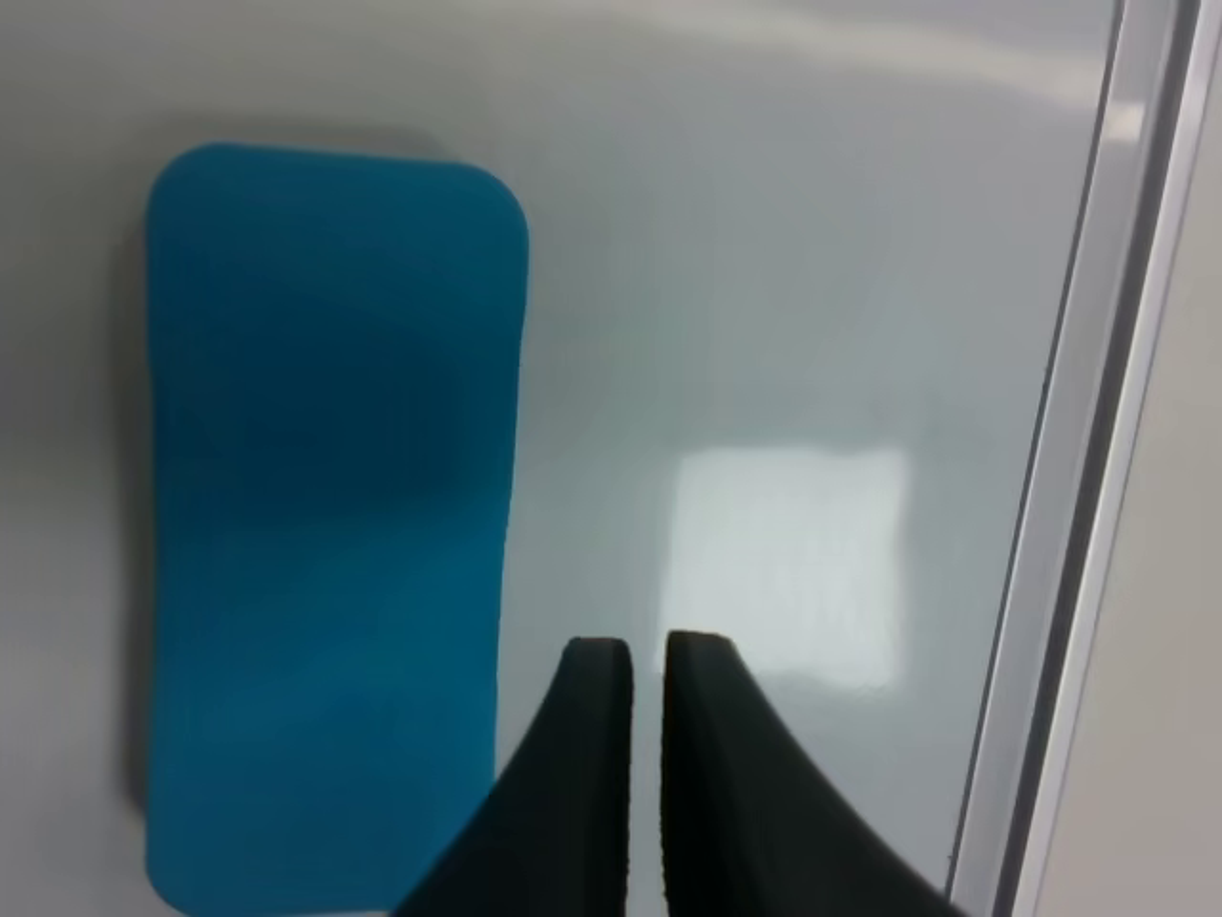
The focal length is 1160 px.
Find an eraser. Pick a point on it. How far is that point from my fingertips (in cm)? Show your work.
Where the fingertips would meet: at (639, 750), depth: about 12.0 cm
Eraser: at (325, 518), depth: about 17.5 cm
Forward = object depth - fingertip depth = 17.5 - 12.0 = 5.5 cm
Right of the fingertips: about -4.6 cm
Down from the fingertips: about -2.1 cm
Distance = sqrt(forward^2 + right^2 + down^2) = sqrt(5.5^2 + (-4.6)^2 + (-2.1)^2) = 7.5 cm
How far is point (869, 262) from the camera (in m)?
0.207
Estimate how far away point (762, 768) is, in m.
0.090
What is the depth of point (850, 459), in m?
0.214
